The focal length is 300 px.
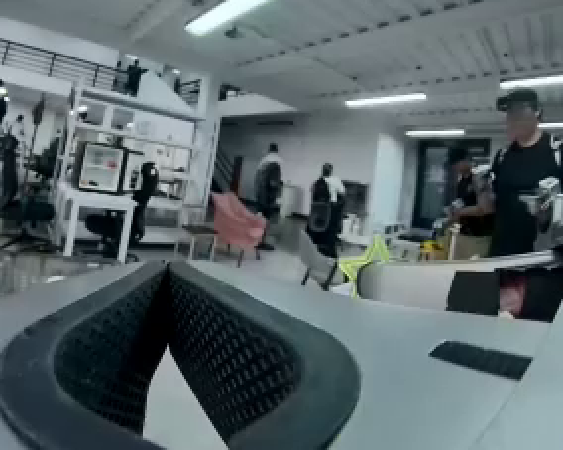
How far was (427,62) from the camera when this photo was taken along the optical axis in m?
3.76

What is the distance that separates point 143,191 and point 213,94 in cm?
218.7

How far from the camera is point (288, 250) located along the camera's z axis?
5.38 metres

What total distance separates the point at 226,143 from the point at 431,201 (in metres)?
5.17

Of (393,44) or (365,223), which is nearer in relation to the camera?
(393,44)

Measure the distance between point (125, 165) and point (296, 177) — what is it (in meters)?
4.51

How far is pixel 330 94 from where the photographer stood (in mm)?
5500

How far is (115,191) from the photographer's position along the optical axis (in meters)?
2.58

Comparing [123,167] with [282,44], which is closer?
[123,167]

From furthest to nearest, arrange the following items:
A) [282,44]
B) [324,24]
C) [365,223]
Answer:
[365,223] > [282,44] > [324,24]

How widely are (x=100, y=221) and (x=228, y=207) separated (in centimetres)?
191.0

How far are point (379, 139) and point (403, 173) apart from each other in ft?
4.87

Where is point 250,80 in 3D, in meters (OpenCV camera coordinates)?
(-0.390, -2.331, 4.610)

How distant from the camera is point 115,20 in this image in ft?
8.71

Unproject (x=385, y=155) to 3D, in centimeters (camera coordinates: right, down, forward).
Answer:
(222.5, -133.8, 657.5)

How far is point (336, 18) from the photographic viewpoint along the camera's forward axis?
9.063ft

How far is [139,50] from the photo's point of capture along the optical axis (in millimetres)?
3206

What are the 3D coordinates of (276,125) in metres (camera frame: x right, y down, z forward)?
(-0.032, -2.142, 6.597)

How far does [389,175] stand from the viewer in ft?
22.58

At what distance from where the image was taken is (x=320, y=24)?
2910mm

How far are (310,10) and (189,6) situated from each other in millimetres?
1273

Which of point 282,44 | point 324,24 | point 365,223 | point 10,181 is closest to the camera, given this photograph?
point 10,181

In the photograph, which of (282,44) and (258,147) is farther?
(258,147)
